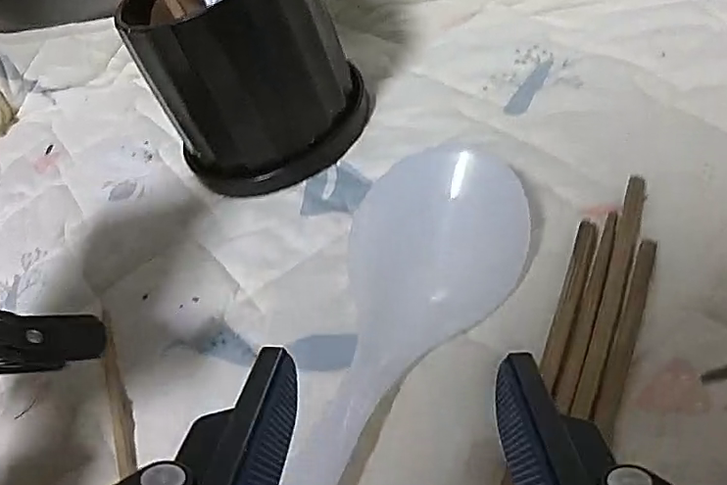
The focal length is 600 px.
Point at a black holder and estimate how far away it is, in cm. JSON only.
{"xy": [261, 91], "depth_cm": 27.7}
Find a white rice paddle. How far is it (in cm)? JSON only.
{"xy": [440, 232], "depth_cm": 26.5}
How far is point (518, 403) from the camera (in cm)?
10.1
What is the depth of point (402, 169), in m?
0.298
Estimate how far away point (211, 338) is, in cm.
25.8
